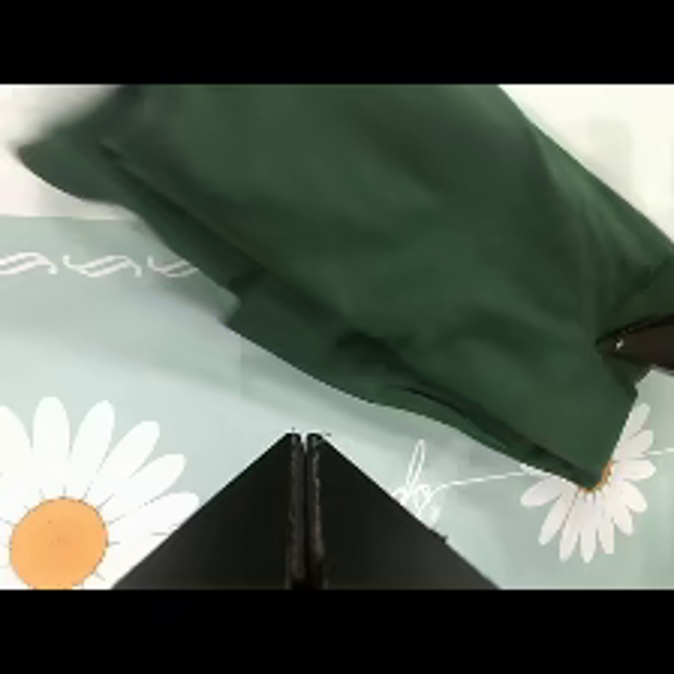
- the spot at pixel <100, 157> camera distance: 292mm
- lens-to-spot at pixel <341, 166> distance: 336mm
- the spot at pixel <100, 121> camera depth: 293mm
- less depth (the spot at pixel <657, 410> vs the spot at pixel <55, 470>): The spot at pixel <55, 470>
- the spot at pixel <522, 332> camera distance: 394mm
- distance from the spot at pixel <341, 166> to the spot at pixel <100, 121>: 108mm
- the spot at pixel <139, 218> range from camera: 304mm
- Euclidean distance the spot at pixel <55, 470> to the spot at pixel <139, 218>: 109mm
